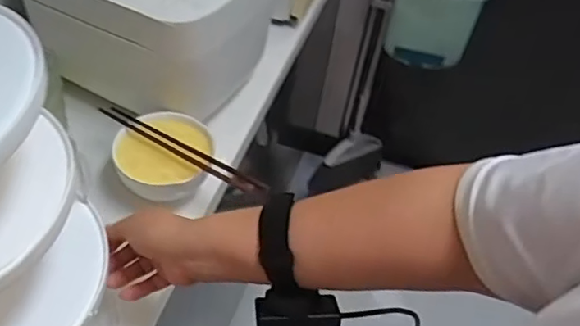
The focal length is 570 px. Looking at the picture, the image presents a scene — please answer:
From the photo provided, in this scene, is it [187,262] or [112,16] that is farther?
[112,16]

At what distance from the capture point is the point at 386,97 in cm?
182.4

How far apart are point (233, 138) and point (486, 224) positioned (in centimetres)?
74.1

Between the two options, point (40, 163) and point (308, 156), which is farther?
point (308, 156)

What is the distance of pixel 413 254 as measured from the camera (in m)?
0.444

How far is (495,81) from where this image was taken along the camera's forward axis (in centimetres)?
180.5

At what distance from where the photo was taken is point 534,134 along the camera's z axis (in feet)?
6.478

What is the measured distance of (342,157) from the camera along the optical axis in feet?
5.479

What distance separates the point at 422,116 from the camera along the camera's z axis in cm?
191.6

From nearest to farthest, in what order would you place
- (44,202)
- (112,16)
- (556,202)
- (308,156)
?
(556,202), (44,202), (112,16), (308,156)

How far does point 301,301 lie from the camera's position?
48.6 centimetres

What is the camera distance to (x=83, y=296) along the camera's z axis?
485 mm

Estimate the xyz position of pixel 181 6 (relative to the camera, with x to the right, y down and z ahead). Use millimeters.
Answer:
(-133, -192, 682)

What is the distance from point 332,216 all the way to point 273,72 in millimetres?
630

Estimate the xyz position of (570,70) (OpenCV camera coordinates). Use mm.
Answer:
(761, -261, 1757)

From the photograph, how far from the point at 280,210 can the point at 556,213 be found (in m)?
0.211

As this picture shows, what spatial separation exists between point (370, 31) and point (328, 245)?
107.8 centimetres

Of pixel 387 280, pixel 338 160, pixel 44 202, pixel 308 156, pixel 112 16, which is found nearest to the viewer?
pixel 44 202

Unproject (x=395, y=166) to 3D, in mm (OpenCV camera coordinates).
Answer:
(330, 11, 1965)

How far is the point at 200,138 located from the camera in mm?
731

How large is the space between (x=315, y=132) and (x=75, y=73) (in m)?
1.185

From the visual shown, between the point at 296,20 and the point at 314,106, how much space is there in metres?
0.836

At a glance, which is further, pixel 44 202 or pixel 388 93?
pixel 388 93
